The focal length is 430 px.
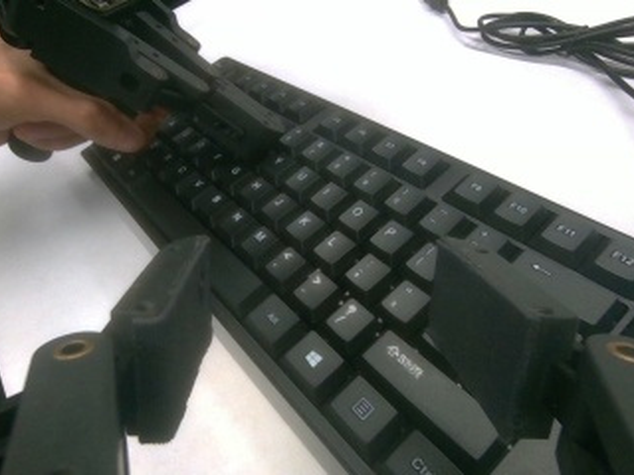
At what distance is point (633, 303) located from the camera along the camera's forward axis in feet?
0.483

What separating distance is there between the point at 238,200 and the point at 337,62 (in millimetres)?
160

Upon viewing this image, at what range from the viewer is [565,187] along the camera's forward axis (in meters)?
0.208

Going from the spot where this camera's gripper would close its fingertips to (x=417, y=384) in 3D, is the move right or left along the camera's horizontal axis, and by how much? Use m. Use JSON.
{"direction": "right", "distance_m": 0.032}

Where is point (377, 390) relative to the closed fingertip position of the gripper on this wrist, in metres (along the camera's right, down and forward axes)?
(0.020, 0.043, 0.029)

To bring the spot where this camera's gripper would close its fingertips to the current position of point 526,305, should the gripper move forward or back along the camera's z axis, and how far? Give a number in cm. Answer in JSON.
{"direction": "back", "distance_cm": 4.0}

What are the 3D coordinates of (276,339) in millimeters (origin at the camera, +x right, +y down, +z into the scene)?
(-15, 38, 160)

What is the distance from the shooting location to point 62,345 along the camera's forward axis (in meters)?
0.063

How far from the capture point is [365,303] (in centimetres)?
16.6

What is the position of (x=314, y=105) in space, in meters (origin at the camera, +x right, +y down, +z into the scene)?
(-0.002, -0.076, 0.248)

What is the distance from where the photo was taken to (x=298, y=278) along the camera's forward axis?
0.178 metres

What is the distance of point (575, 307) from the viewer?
146 mm

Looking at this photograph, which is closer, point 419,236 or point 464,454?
point 464,454

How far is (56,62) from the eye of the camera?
180 mm

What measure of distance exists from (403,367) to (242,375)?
0.219 feet

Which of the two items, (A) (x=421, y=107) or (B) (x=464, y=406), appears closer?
(B) (x=464, y=406)

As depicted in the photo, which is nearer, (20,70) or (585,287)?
(585,287)

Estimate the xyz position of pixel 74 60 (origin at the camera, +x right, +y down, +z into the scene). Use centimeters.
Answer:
(-10.6, -7.8, 17.9)

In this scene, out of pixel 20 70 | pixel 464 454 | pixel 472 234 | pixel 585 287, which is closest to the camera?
pixel 464 454

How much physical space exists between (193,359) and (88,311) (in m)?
0.157

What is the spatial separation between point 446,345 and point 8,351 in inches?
8.34

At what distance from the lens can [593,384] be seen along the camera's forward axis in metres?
0.064

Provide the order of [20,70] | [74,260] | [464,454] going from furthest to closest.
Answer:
[74,260] → [20,70] → [464,454]

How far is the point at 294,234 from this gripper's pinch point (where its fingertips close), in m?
0.077

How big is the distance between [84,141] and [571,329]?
0.820 feet

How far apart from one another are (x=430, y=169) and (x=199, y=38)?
0.300 meters

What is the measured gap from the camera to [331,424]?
14.1cm
